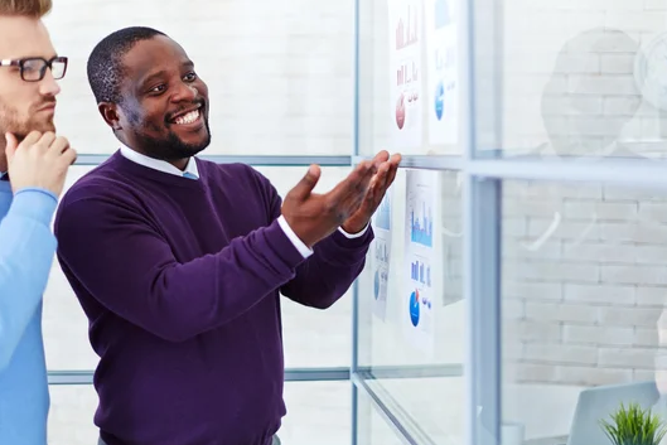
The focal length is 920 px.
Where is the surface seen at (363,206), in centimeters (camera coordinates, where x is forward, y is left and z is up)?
(177, -6, 3)

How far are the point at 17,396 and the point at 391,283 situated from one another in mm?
961

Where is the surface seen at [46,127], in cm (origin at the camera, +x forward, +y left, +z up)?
(145, 46, 15)

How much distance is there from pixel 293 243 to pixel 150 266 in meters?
0.25

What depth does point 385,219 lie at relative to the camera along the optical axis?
2140 mm

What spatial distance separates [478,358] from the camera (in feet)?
4.78

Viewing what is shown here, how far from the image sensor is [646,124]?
95cm

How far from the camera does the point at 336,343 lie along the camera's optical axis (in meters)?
2.65

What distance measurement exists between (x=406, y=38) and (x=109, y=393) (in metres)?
0.93

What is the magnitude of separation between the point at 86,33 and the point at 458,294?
5.00ft

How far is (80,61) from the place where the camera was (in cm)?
258

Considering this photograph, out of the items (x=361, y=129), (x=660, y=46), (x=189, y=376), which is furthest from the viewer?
(x=361, y=129)

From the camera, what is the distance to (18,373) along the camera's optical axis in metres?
1.38

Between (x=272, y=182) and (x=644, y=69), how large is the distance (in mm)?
1741

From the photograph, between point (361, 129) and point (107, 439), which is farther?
point (361, 129)

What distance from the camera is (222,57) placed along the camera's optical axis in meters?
2.60

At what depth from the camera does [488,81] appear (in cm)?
142

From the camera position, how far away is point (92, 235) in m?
1.53

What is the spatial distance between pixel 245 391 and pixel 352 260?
1.15ft

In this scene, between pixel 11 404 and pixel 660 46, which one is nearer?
pixel 660 46

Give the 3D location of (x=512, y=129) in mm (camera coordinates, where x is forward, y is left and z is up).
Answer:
(1321, -258, 134)

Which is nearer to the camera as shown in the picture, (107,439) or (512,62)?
(512,62)

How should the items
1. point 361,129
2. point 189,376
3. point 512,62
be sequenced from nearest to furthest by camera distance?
point 512,62 → point 189,376 → point 361,129
